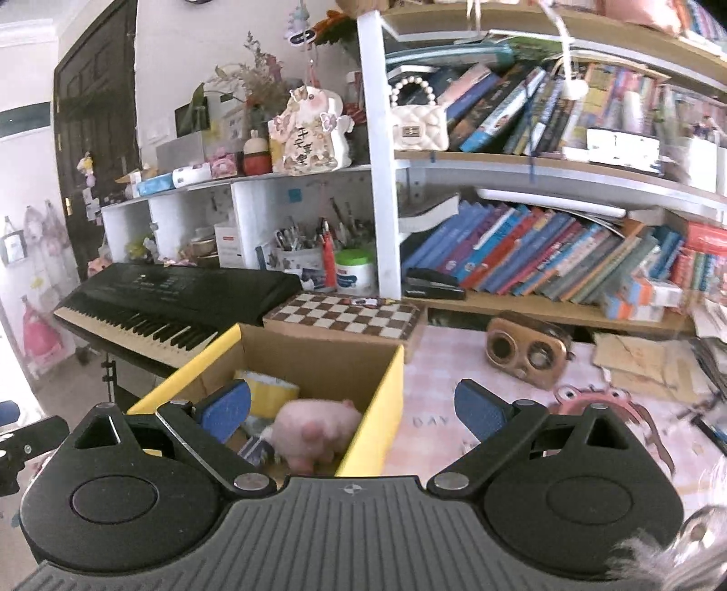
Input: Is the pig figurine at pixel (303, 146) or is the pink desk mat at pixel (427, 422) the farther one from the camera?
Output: The pig figurine
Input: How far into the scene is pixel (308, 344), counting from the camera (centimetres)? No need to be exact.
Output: ~42 centimetres
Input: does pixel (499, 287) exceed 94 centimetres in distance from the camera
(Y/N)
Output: N
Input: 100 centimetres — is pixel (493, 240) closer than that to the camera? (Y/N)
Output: Y
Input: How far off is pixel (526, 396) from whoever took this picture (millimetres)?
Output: ~426 millimetres
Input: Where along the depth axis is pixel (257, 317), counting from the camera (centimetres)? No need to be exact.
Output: ~64 centimetres
